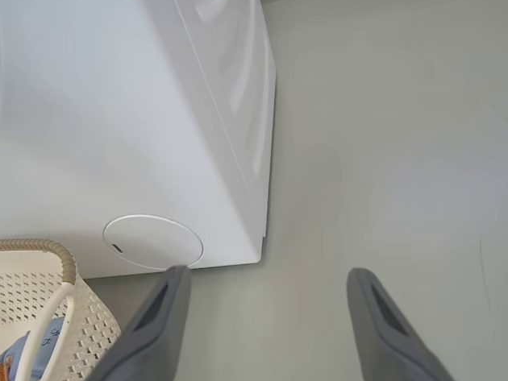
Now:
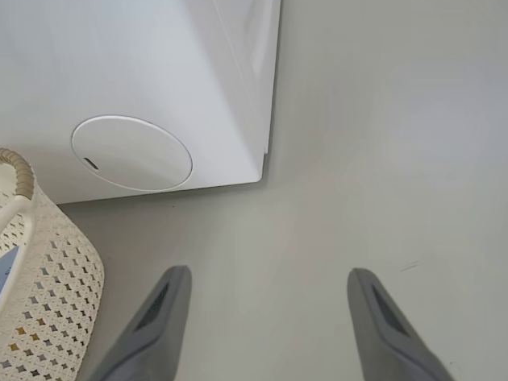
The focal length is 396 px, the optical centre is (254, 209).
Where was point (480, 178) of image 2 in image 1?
[442, 261]
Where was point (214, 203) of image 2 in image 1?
[220, 280]
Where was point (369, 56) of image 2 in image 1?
[350, 152]
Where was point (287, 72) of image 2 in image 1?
[281, 164]
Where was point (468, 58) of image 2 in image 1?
[431, 156]
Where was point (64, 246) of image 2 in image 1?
[94, 321]
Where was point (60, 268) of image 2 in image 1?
[90, 340]
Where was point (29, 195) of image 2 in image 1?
[73, 281]
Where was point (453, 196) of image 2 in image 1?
[420, 277]
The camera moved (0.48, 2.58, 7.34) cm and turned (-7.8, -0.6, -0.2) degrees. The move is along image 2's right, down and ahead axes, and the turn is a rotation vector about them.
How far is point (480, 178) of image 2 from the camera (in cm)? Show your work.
In image 1: (442, 261)
Lens distortion: small
With the camera's turn undone = (442, 261) rotated by (7.8, 0.6, 0.2) degrees = (445, 208)
Disparity in x = 445 - 480 = -35 px
Pixels from centre = 445 - 254 = 191 px
Depth = (focal length * move right - pixels from centre * move ahead) / disparity = (396 * 0.48 - 191 * 7.34) / (-35) = (190.08 - 1401.94) / (-35) = -1211.86 / (-35) = 34.6 cm
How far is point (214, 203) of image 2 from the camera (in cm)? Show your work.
In image 1: (220, 280)
Lens distortion: small
With the camera's turn undone = (220, 280) rotated by (7.8, 0.6, 0.2) degrees = (225, 225)
Disparity in y = 225 - 203 = 22 px
Pixels from centre = 225 - 209 = 16 px
Depth = (focal length * move down - pixels from centre * move ahead) / disparity = (396 * 2.58 - 16 * 7.34) / 22 = (1021.68 - 117.44) / 22 = 904.24 / 22 = 41.1 cm
